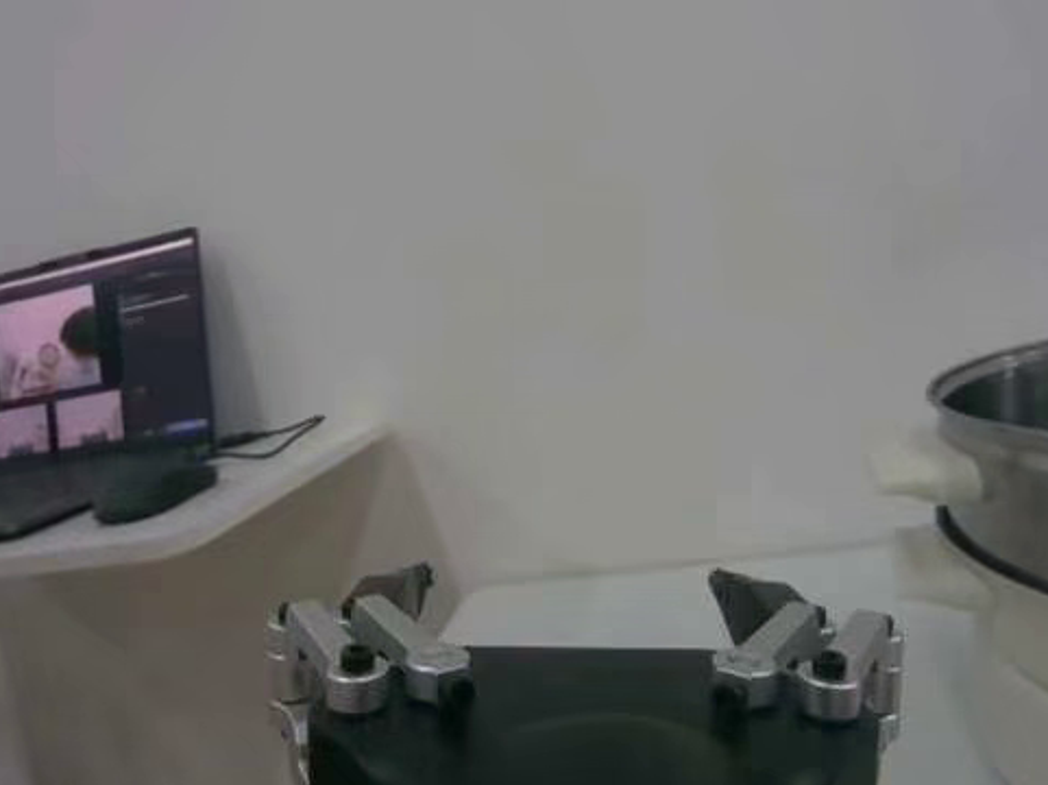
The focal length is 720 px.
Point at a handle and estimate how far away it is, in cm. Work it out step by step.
Location: (922, 469)
Edges: (870, 465), (975, 465)
Apparent size = 975 − 870 = 105 px
Physical size ≈ 4.9 cm
Distance from the camera = focal length × physical size / apparent size = 720 × 4.9 / 105 = 33.6 cm
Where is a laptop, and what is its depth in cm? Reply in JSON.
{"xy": [86, 341], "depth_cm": 86.1}
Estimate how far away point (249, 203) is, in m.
0.823
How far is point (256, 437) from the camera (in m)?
0.838
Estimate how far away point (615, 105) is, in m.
0.716
